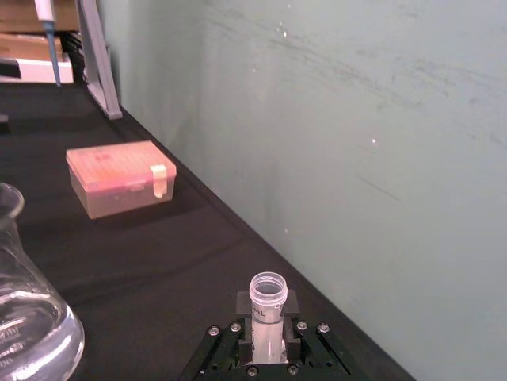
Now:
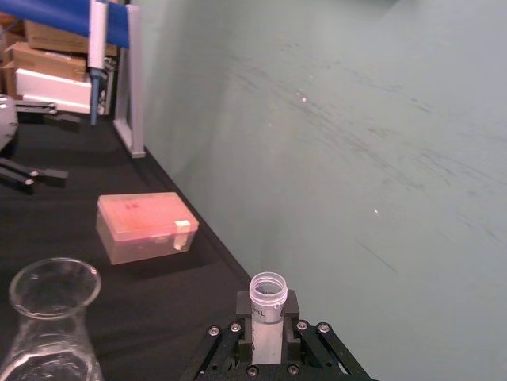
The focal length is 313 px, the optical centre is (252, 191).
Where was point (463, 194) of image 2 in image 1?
[464, 104]
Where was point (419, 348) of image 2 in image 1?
[432, 274]
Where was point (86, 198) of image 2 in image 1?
[59, 160]
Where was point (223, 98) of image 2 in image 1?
[203, 51]
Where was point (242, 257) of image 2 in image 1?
[246, 214]
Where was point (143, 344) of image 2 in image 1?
[127, 289]
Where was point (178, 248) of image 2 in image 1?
[159, 196]
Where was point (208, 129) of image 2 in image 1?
[194, 88]
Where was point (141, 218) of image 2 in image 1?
[113, 168]
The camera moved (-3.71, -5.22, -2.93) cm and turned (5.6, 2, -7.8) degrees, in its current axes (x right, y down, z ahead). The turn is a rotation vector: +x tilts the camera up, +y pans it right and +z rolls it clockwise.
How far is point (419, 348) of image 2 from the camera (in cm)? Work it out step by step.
Match in image 1: (432, 274)
Lens distortion: small
Corrected for the turn = (432, 274) rotated by (-5.6, -2, 7.8) degrees = (409, 329)
Disparity in y = 329 - 348 = -19 px
Pixels from centre = 329 - 191 = 138 px
Depth = (focal length * move down - pixels from centre * move ahead) / disparity = (313 * (-5.22) - 138 * (-2.93)) / (-19) = (-1633.86 - (-404.34)) / (-19) = -1229.52 / (-19) = 64.7 cm
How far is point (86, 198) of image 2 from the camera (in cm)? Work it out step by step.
Match in image 1: (59, 160)
Lens distortion: small
Corrected for the turn = (59, 160) rotated by (-5.6, -2, 7.8) degrees = (50, 163)
Disparity in x = 50 - 86 = -36 px
Pixels from centre = 50 - 252 = -202 px
Depth = (focal length * move right - pixels from centre * move ahead) / disparity = (313 * (-3.71) - (-202) * (-2.93)) / (-36) = (-1161.23 - 591.86) / (-36) = -1753.09 / (-36) = 48.7 cm
